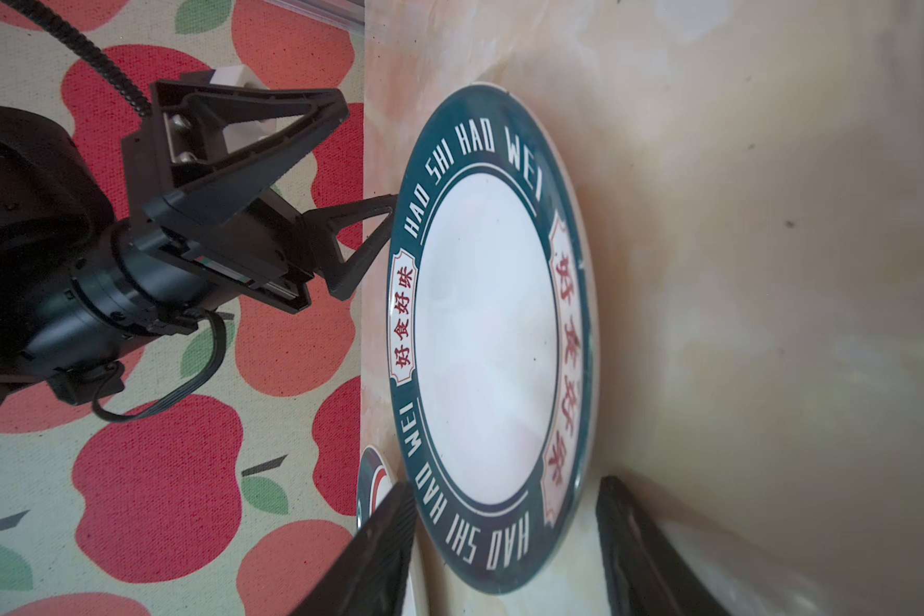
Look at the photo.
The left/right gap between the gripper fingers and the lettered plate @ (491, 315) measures 0.4 cm to the left.
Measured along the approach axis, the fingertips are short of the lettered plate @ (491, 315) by 6.5 cm.
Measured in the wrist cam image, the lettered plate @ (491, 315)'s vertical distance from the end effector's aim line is 1.7 cm up.
